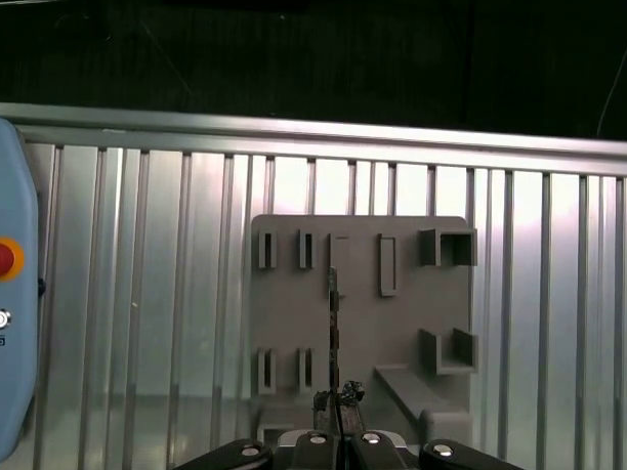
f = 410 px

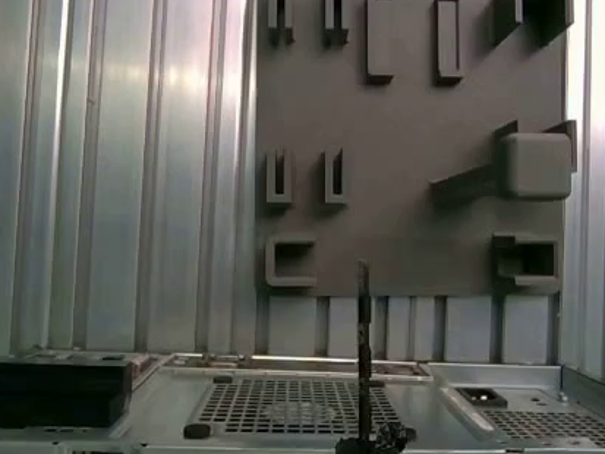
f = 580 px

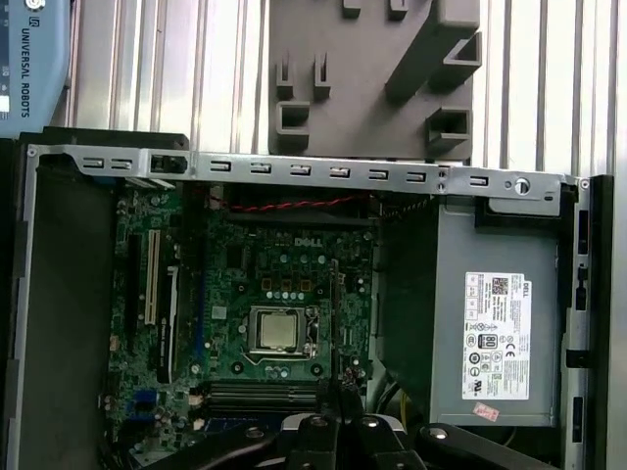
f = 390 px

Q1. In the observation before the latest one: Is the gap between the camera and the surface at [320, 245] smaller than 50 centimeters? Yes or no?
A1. Yes

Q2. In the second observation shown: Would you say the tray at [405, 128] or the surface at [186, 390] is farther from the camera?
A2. The tray at [405, 128]

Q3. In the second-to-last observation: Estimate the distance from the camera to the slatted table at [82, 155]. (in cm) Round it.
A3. 38 centimeters

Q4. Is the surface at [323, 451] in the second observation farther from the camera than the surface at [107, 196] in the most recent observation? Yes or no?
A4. No

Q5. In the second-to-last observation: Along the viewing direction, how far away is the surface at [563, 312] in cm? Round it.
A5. 39 centimeters

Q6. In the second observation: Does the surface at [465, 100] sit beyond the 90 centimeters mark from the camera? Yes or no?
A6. No

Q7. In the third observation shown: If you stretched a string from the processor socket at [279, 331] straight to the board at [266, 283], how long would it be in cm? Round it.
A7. 5 centimeters

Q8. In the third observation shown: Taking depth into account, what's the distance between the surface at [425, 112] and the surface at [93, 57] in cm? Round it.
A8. 33 centimeters

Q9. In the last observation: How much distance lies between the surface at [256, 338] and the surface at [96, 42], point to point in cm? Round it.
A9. 33 centimeters

